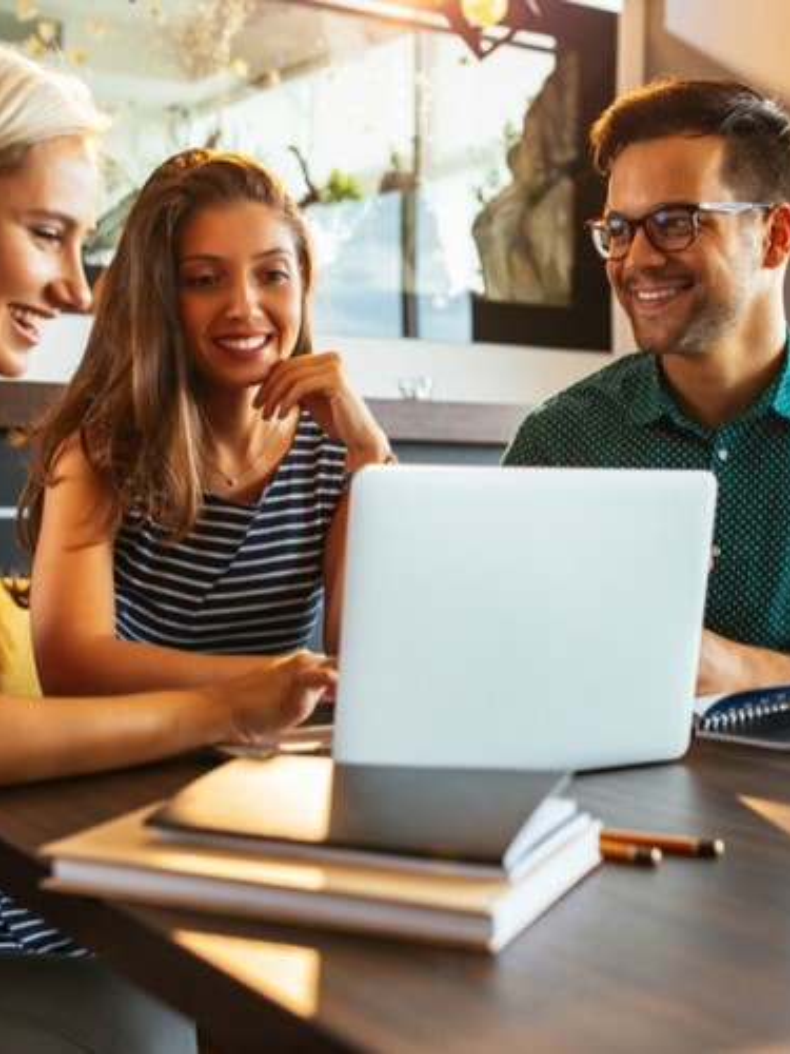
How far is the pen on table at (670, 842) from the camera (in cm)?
93.8
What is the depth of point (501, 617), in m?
1.106
